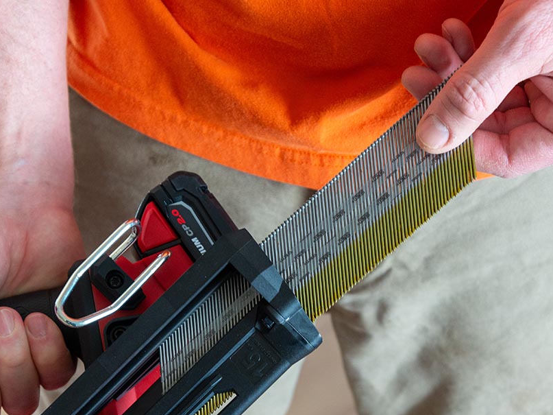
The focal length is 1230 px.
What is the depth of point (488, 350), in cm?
66.9
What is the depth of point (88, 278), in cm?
53.0
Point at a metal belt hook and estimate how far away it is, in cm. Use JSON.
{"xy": [92, 260], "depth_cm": 51.2}
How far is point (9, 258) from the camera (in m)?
0.57
